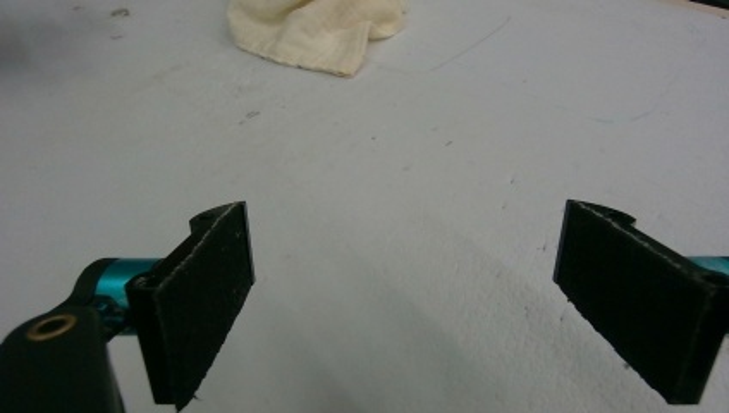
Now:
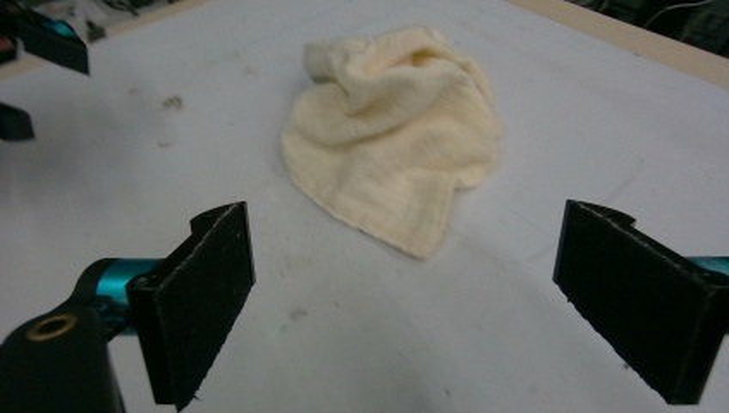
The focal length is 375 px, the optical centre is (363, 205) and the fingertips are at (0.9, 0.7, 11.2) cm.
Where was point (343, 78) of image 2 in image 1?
out of view
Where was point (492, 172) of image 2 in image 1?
[400, 30]
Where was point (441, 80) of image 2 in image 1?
out of view
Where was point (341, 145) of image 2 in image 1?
[277, 15]
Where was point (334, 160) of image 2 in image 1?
[272, 30]
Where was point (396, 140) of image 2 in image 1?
[322, 2]
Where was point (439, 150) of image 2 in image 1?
[356, 11]
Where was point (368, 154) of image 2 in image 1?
[300, 12]
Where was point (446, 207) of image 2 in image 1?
[364, 40]
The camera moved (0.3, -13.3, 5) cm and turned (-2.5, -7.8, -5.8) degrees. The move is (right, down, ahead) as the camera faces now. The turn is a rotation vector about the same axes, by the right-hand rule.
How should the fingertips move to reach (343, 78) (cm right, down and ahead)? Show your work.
Same point in image 1: out of view, so can't triangulate
Depth ≈ 23.1 cm
Right of the camera = (x − centre x) × depth ÷ focal length = (343 − 363) × 23.1 ÷ 375 = -1.2 cm
Down from the camera = (y − centre y) × depth ÷ focal length = (78 − 205) × 23.1 ÷ 375 = -7.8 cm
Offset = (right, down, depth) − fingertips = (-1.2, -7.8, 23.1) − (0.9, 0.7, 11.2) = (-2.1, -8.5, 11.9) cm
Between the fingers? no
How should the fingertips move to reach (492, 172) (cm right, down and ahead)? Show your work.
Same point in image 1: (400, 30)
Lens distortion: small
Without the rotation = (400, 30) rotated by (2.5, 7.8, 5.8) degrees = (473, 12)
Parallax in y = 12 − 172 = -160 px
Pixels from centre = 12 − 205 = -193 px
Depth = (focal length × move down − pixels from centre × move ahead) ÷ parallax = (375 × (-13.3) − (-193) × 5) ÷ (-160) = (-4987.5 − (-965)) ÷ (-160) = -4022.5 ÷ (-160) = 25.1 cm
Right of the camera = (x − centre x) × depth ÷ focal length = (492 − 363) × 25.1 ÷ 375 = 8.6 cm
Down from the camera = (y − centre y) × depth ÷ focal length = (172 − 205) × 25.1 ÷ 375 = -2.2 cm
Offset = (right, down, depth) − fingertips = (8.6, -2.2, 25.1) − (0.9, 0.7, 11.2) = (7.7, -2.9, 13.9) cm
Between the fingers? no
